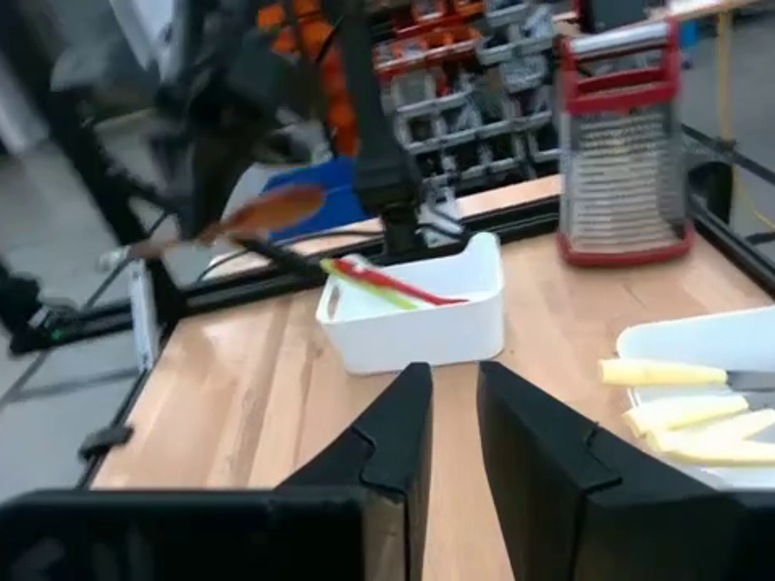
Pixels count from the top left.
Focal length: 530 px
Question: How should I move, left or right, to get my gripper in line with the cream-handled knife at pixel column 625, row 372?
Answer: Right.

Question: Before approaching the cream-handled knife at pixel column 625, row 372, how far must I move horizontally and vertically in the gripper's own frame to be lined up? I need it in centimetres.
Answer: 14.5 cm right, 12.0 cm down.

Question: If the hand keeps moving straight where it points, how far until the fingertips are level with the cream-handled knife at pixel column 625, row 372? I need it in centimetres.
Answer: 22.3 cm.

